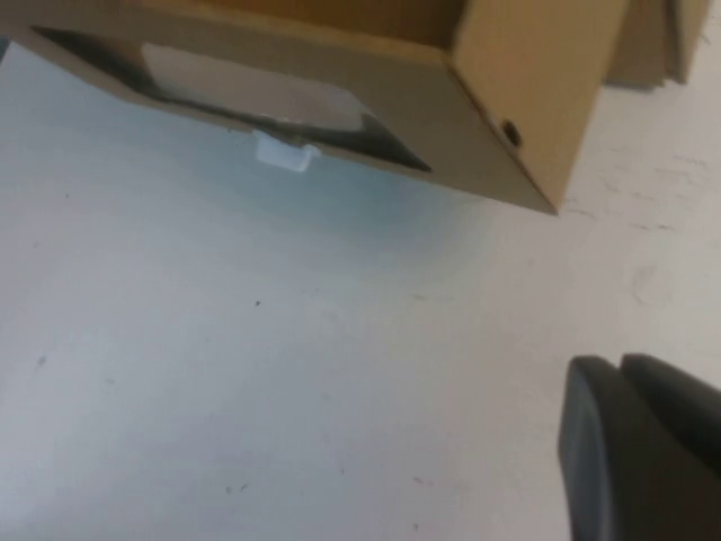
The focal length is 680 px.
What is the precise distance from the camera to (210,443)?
1.468 ft

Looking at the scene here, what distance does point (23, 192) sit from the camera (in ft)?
2.045

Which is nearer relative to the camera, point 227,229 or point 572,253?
point 572,253

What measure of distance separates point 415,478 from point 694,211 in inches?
8.46

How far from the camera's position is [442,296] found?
16.57 inches

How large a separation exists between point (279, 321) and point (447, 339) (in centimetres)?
11.9

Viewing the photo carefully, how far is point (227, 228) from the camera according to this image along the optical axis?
51.2 cm

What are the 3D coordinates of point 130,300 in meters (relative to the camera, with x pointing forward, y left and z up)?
(0.523, 0.169, -0.017)

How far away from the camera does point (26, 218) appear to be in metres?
0.607

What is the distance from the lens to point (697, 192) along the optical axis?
0.383m

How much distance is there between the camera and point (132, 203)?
0.561m

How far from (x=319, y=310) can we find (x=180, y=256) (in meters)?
0.133

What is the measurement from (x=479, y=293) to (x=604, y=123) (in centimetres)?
13.0

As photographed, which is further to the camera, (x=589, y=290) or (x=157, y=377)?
(x=157, y=377)

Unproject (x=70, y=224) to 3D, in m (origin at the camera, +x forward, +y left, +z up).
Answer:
(0.581, 0.238, 0.045)

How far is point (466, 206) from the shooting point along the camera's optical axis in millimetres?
437

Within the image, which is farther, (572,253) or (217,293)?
(217,293)

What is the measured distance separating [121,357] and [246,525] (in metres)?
0.166

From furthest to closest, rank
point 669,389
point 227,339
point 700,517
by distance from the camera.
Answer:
point 227,339 > point 669,389 > point 700,517

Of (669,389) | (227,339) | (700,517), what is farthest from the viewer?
(227,339)

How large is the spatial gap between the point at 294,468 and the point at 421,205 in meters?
0.187

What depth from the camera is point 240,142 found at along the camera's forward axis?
0.539 metres

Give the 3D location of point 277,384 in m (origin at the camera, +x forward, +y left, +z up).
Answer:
(0.444, 0.048, -0.070)
